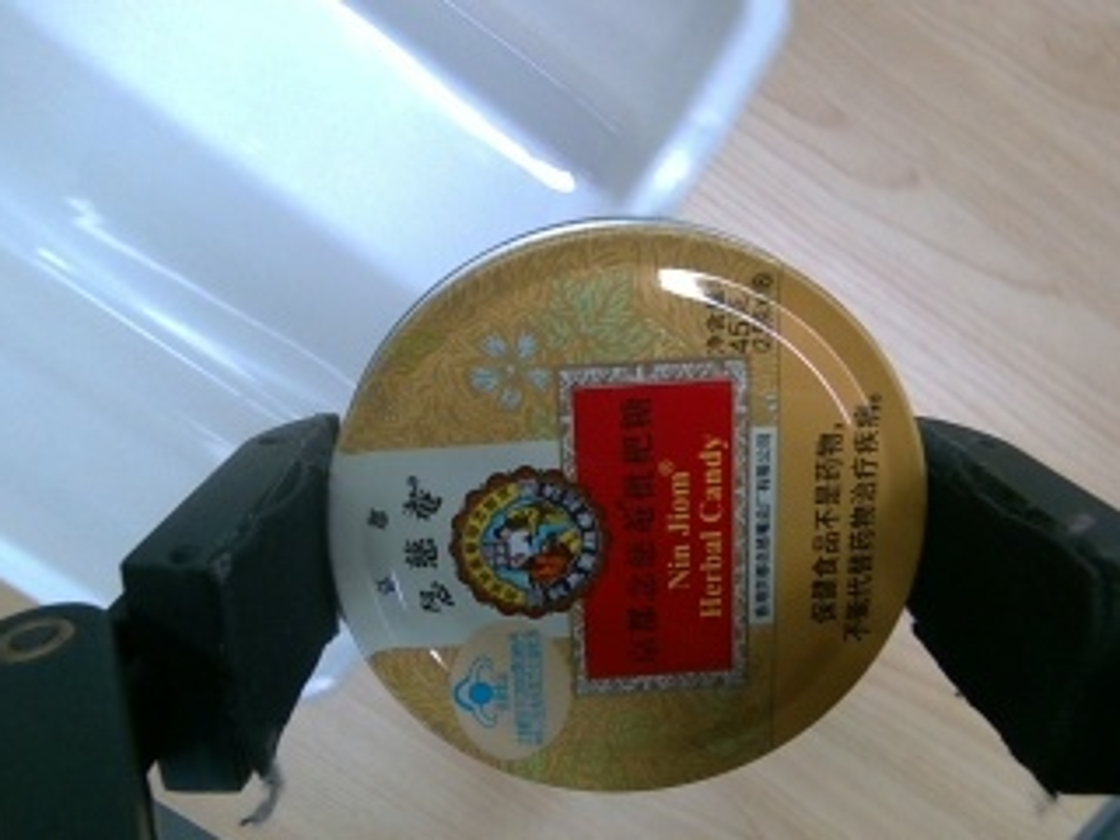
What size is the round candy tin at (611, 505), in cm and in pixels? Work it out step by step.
Physical size ≈ 6.3 cm
Opposite edges: (334, 505), (922, 505)
Size in pixels = 922 − 334 = 588 px
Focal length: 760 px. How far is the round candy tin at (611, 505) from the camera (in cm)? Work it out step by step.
Distance from the camera = focal length × physical size ÷ size in pixels = 760 × 6.3 ÷ 588 = 8.1 cm
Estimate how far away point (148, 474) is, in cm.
26.7
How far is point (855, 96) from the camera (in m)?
0.253
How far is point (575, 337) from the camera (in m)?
0.077
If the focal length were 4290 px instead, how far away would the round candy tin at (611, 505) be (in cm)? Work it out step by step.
Distance from the camera = focal length × physical size ÷ size in pixels = 4290 × 6.3 ÷ 588 = 46.0 cm
